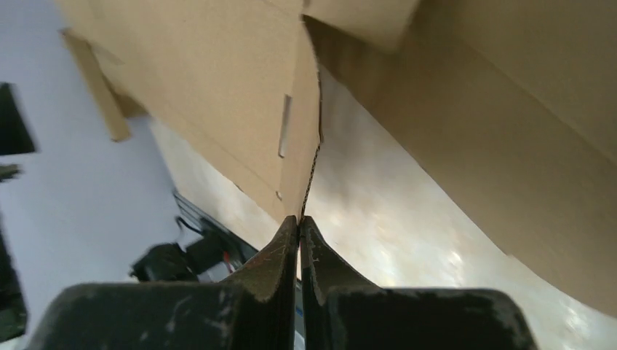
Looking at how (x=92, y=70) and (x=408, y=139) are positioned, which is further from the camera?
(x=92, y=70)

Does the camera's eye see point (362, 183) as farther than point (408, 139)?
Yes

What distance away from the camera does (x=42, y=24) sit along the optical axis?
0.62 metres

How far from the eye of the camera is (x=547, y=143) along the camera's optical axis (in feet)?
0.41

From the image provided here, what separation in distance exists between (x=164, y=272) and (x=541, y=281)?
527 mm

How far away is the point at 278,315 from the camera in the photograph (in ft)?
0.15

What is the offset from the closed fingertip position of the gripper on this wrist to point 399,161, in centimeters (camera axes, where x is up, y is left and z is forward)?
(3.0, -5.9, 4.3)

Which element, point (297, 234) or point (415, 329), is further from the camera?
point (297, 234)

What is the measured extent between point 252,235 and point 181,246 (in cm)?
48.7

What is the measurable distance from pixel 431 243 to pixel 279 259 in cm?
13.9

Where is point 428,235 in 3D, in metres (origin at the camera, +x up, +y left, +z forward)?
(-0.036, -0.075, 0.197)

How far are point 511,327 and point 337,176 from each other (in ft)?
0.72

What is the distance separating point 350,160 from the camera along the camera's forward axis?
22.7cm

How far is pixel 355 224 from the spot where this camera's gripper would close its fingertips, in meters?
0.12

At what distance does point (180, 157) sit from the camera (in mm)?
666

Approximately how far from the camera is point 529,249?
146 mm

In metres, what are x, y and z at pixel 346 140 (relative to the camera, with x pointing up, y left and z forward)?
(0.026, -0.027, 0.223)

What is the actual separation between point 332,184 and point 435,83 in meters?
0.13

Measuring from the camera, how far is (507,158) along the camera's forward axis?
13.8cm

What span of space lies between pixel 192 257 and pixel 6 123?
32.8cm

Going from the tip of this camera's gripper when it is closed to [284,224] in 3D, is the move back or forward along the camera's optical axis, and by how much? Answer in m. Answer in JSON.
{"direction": "back", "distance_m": 0.021}

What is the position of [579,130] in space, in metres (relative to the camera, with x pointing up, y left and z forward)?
(0.017, -0.099, 0.114)

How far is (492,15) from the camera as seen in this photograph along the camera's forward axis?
12.1 cm

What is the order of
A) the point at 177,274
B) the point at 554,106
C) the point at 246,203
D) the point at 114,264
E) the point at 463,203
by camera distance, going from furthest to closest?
the point at 114,264 → the point at 177,274 → the point at 246,203 → the point at 463,203 → the point at 554,106

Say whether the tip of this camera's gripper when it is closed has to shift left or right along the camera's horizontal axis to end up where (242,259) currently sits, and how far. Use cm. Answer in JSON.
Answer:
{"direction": "left", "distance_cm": 11.3}

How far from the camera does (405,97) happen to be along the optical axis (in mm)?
168

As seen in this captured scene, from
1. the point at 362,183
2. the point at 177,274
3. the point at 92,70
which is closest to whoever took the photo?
the point at 362,183
